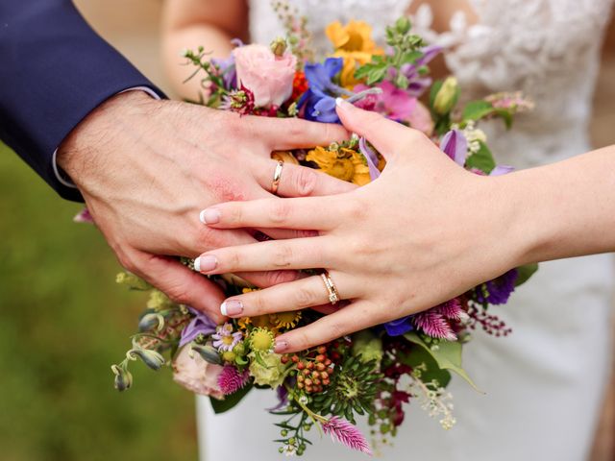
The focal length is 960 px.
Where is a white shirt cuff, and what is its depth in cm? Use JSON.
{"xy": [55, 164], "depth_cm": 56.6}
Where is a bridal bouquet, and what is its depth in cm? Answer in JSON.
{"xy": [361, 353], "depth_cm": 52.4}
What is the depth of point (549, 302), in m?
0.774
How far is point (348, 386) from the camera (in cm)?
50.7
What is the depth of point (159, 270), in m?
0.550
